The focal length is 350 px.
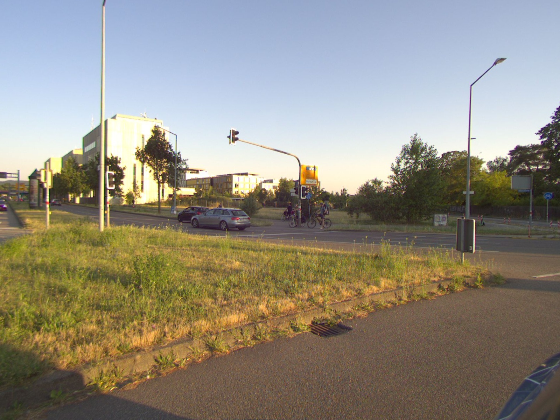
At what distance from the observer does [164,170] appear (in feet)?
138

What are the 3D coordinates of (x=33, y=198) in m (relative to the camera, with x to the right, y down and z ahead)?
(-32.23, -1.49, 43.38)

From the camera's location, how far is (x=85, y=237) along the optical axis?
12049 millimetres

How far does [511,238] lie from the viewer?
1923 cm

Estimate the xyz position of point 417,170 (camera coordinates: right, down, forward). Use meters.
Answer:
(12.18, -3.43, 31.89)

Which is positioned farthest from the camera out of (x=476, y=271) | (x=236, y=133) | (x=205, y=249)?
(x=236, y=133)

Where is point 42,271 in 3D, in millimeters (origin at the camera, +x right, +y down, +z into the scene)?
(-4062, 1013, 5704)

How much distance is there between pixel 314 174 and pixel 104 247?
19.5 meters

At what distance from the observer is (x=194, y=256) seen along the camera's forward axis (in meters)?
8.27

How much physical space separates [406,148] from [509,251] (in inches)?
818

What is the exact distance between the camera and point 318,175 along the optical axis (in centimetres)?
2718

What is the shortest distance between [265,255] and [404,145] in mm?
27407

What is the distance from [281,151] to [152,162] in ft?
83.1

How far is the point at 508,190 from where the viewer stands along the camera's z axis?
6719 cm

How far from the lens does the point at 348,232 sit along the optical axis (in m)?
21.4

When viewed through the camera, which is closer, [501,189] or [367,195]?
[367,195]

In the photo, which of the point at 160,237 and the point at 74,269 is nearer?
the point at 74,269

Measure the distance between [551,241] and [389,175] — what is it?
591 inches

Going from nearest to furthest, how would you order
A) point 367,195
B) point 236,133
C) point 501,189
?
1. point 236,133
2. point 367,195
3. point 501,189

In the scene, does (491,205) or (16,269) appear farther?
(491,205)

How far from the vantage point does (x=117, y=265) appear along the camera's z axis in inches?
268

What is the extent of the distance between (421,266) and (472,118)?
20.1 metres

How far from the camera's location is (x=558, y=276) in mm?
8140
